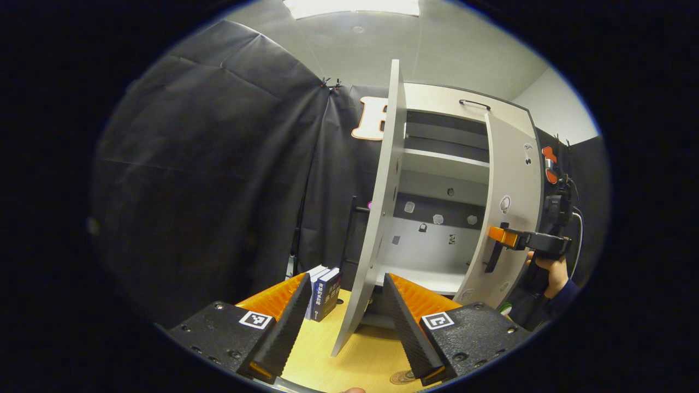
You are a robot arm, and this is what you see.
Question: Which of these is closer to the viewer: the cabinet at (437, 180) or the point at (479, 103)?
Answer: The point at (479, 103)

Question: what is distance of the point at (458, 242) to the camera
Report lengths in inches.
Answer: About 24.1 inches

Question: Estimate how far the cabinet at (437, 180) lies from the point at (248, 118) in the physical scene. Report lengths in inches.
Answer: About 30.1 inches

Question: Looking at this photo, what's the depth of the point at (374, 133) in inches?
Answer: About 30.5 inches

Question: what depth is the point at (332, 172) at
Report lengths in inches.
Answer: About 31.8 inches

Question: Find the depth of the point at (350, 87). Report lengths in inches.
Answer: About 33.5 inches

